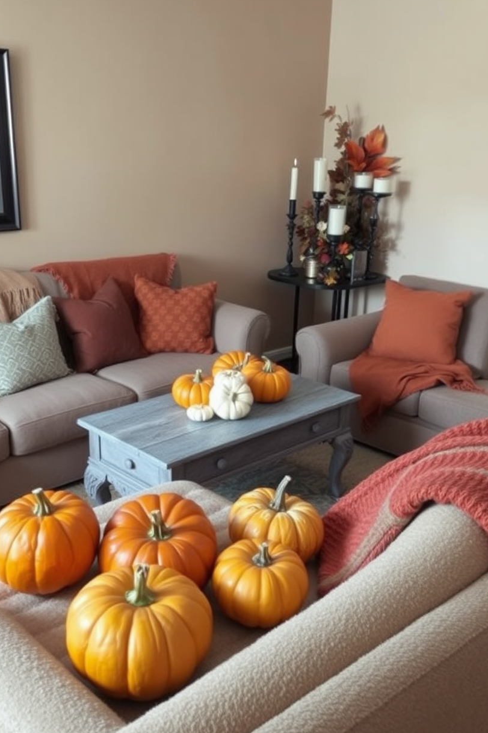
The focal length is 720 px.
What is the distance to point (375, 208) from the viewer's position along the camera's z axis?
13.5ft

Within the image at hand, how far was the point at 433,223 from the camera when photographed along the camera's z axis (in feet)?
13.3

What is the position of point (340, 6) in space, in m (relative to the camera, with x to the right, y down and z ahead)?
(0.58, -2.18, 4.30)

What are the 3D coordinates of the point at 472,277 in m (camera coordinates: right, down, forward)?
(1.25, -0.48, 3.92)

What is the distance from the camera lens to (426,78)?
3.92m

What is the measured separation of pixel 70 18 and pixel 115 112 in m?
0.48

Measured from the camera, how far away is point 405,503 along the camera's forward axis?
1.39 metres

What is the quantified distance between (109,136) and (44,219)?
1.83 feet

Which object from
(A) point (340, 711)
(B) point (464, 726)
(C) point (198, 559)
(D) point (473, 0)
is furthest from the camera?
(D) point (473, 0)

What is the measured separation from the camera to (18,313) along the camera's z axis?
3272mm

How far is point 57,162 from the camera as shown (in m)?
3.53

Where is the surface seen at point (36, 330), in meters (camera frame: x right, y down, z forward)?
(-0.90, -0.15, 3.12)

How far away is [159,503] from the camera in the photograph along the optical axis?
1.62 m

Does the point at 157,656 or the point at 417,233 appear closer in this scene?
the point at 157,656

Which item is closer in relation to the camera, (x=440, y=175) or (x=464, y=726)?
(x=464, y=726)

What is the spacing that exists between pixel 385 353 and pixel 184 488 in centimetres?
186

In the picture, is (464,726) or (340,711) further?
(464,726)

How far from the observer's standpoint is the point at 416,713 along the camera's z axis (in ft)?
3.16

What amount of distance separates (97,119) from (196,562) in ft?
9.08

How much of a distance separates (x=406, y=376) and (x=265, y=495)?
1.81m

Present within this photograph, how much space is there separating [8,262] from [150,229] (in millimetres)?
826

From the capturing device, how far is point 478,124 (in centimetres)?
373

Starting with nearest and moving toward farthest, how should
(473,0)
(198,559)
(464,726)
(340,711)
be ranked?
1. (340,711)
2. (464,726)
3. (198,559)
4. (473,0)
